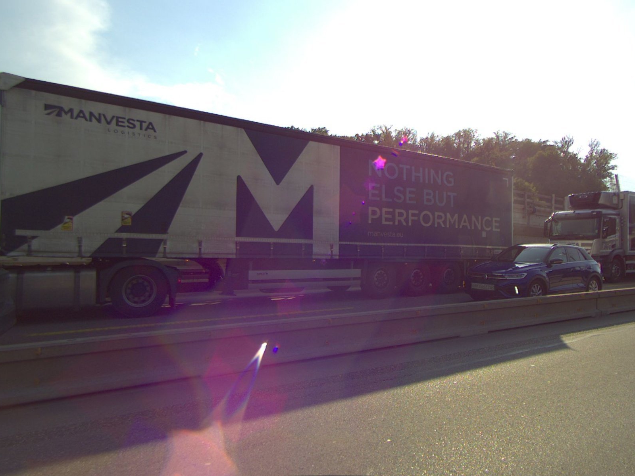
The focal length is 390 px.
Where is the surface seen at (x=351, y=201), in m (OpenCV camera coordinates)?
(0.87, -0.89, 9.98)

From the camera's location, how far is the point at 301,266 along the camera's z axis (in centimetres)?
983

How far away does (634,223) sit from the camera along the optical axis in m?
16.8

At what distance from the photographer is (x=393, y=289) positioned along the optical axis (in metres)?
11.9

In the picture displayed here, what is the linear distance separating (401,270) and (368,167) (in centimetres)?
294

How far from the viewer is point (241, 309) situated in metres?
8.37

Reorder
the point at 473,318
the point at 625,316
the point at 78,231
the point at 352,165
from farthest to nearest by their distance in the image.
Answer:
1. the point at 352,165
2. the point at 625,316
3. the point at 78,231
4. the point at 473,318

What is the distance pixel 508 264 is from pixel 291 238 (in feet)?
17.4

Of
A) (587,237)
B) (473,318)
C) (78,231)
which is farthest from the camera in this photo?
(587,237)

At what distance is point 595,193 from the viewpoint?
1659cm

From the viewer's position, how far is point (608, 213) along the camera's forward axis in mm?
16098

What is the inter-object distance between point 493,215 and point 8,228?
12387 millimetres

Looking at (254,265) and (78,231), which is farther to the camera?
(254,265)

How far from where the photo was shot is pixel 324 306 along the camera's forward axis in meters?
8.89

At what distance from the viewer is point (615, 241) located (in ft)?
53.9

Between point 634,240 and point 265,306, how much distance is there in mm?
17183

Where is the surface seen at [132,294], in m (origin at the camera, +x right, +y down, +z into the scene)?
(-3.62, 1.07, 7.82)

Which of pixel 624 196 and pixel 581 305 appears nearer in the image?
pixel 581 305

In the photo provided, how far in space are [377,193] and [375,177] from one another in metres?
0.43

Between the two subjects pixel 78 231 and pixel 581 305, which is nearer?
pixel 78 231

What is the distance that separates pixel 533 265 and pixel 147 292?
863 centimetres

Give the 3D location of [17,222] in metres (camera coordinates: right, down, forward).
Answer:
(-4.98, -0.25, 6.73)

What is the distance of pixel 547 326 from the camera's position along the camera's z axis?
677 cm
